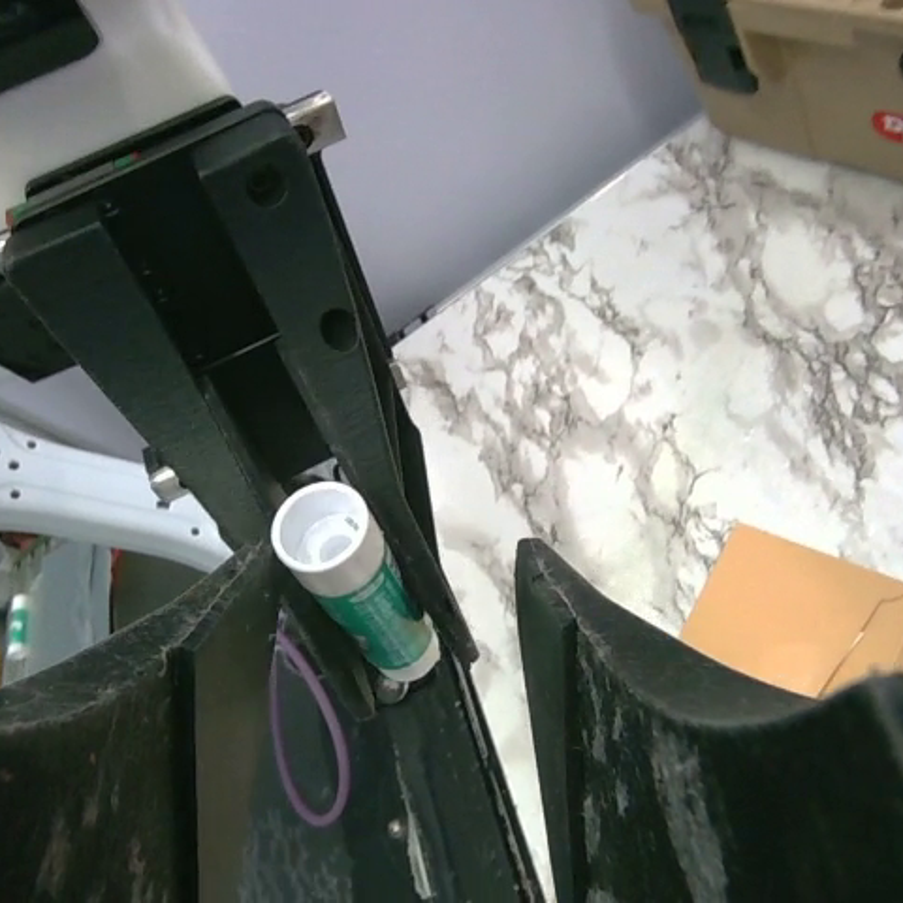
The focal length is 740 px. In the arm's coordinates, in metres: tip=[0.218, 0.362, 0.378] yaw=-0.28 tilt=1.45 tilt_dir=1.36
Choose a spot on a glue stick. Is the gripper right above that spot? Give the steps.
Glue stick: pixel (328, 540)
Where the gripper would land: (403, 553)
Error right in the picture ≈ -0.010 m
Error up in the picture ≈ 0.001 m
Picture right, in the arm's axes = (cos(yaw), sin(yaw)) = (cos(-0.28), sin(-0.28)) = (0.961, -0.276)
Picture up, in the arm's axes = (-sin(yaw), cos(yaw)) = (0.276, 0.961)
Move = error right · picture right + error up · picture up = -0.010 · (0.961, -0.276) + 0.001 · (0.276, 0.961) = (-0.009, 0.004) m
Goal = tip + move = (0.218, 0.362) + (-0.009, 0.004) = (0.209, 0.366) m
Length of the move = √((-0.009)² + 0.004²) = 0.010 m
Lined up (within 0.02 m)? 0.010 < 0.02, so yes
